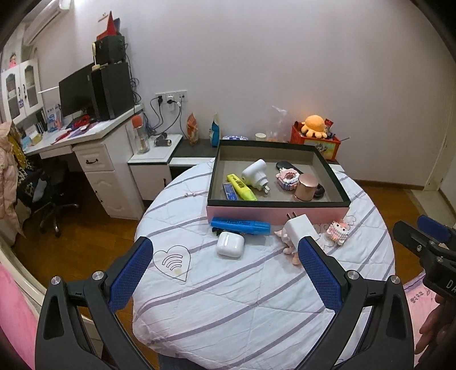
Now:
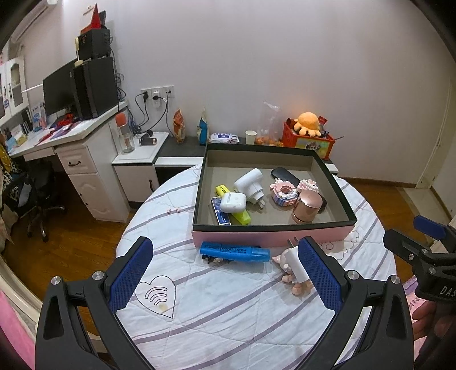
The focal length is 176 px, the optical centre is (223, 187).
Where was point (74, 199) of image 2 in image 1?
[89, 197]
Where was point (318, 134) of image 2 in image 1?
[324, 135]
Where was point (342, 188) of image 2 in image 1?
[341, 179]
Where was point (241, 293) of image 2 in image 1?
[247, 260]
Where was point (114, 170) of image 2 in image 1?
[130, 170]
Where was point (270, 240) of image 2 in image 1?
[272, 216]
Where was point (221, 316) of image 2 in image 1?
[229, 280]
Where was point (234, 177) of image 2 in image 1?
[243, 168]
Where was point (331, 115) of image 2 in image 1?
[336, 118]
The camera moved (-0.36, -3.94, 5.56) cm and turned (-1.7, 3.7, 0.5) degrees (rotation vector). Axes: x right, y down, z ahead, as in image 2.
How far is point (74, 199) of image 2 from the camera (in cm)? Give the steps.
In image 1: (89, 197)
Lens distortion: too large to triangulate
Depth: about 125.2 cm
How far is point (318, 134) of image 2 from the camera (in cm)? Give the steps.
In image 1: (324, 135)
Lens distortion: too large to triangulate
Depth: about 98.5 cm
